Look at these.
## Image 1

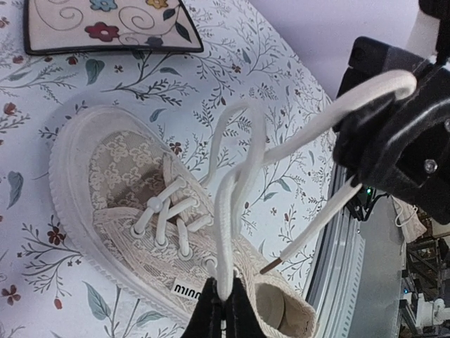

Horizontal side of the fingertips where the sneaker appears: left
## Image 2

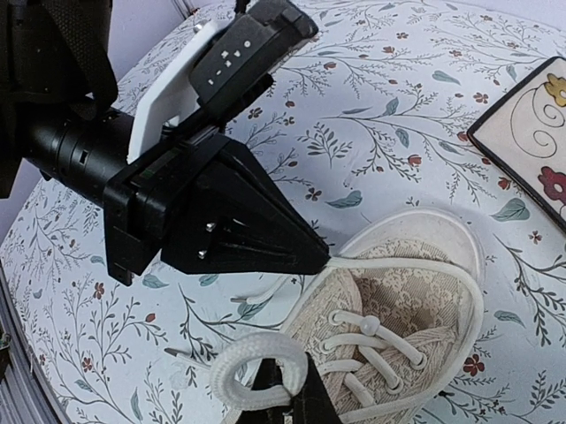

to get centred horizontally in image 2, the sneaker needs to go left.
